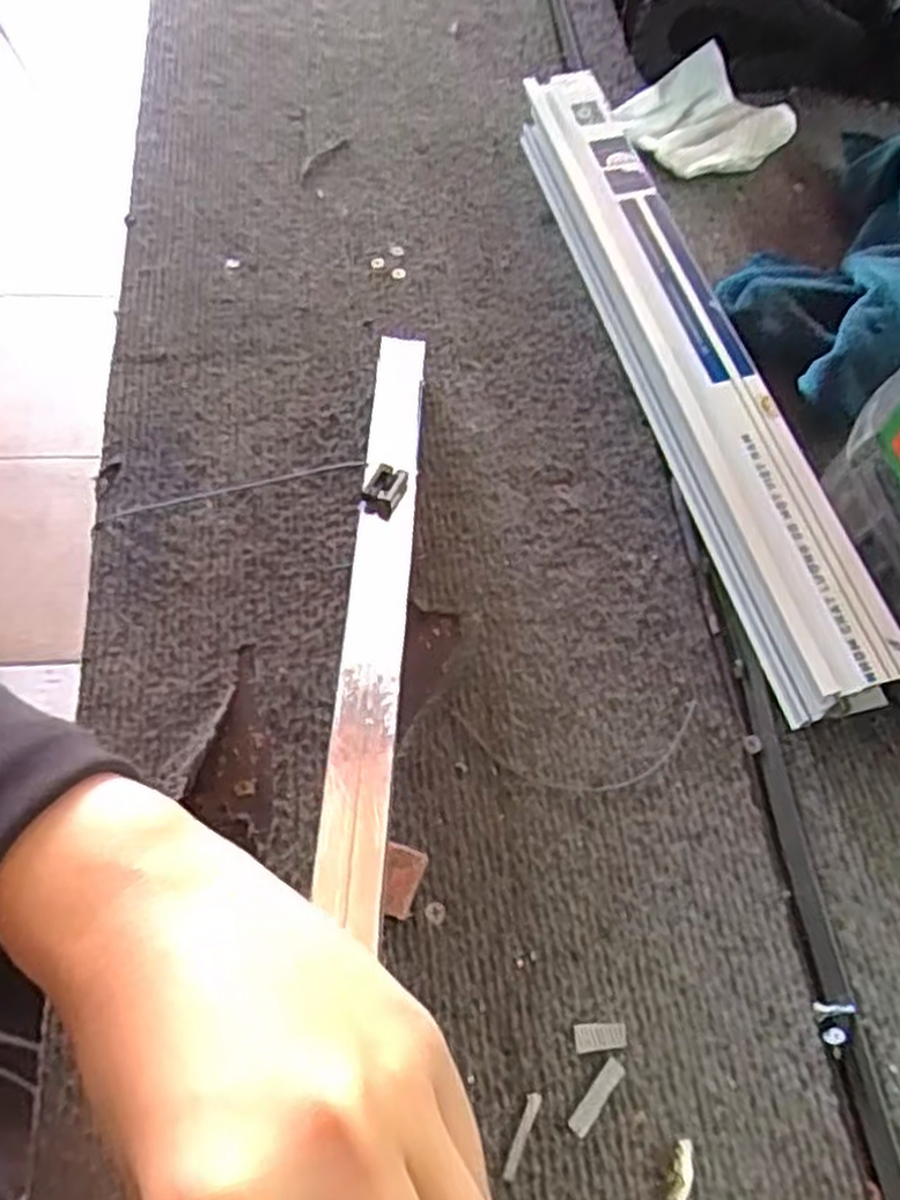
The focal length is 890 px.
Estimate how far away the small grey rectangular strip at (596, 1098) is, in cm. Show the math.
Endpoints: (620, 1061), (573, 1134)
Real size ≈ 2.8 cm
Size in pixels = √((620 − 573)² + (1134 − 1061)²) = 87 px
Depth = focal length × real size ÷ size in pixels = 890 × 2.8 ÷ 87 = 28.6 cm
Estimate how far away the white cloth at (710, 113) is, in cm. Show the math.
Endpoints: (680, 179), (786, 102)
Real size ≈ 7.5 cm
Size in pixels = √((786 − 680)² + (179 − 102)²) = 131 px
Depth = focal length × real size ÷ size in pixels = 890 × 7.5 ÷ 131 = 51.0 cm
